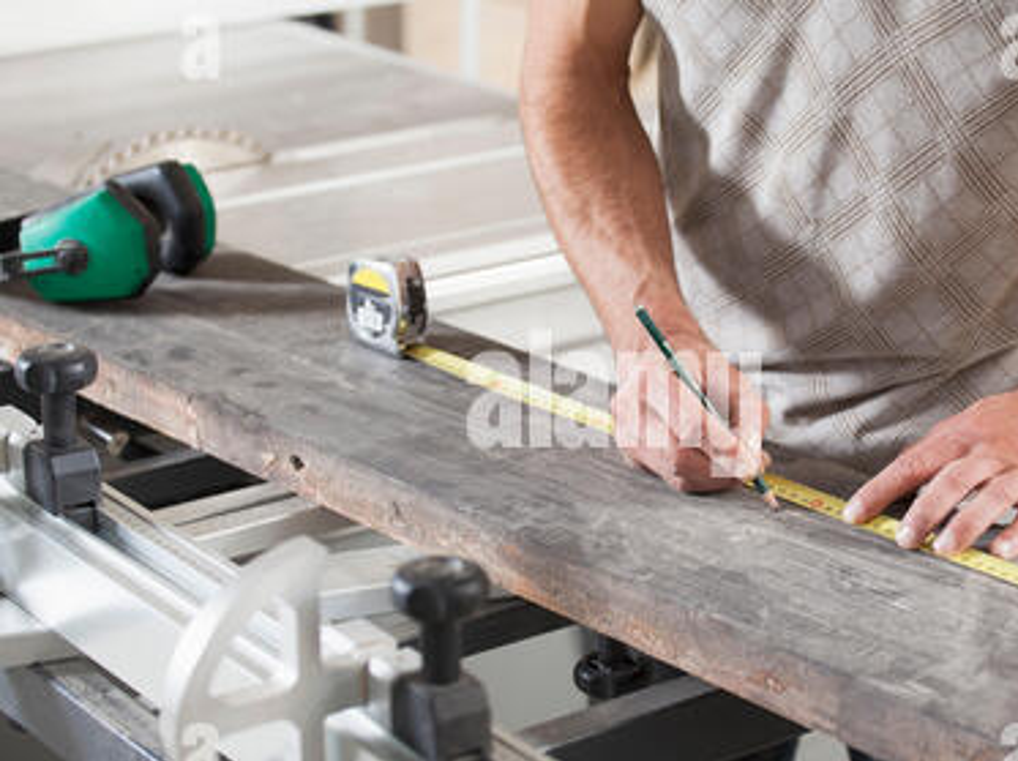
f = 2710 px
* **point (803, 677) camera distance (centimetres):** 150
* **the pencil located at (697, 391) camera distance (centimetres):** 172
* **point (271, 582) camera distance (centimetres):** 139
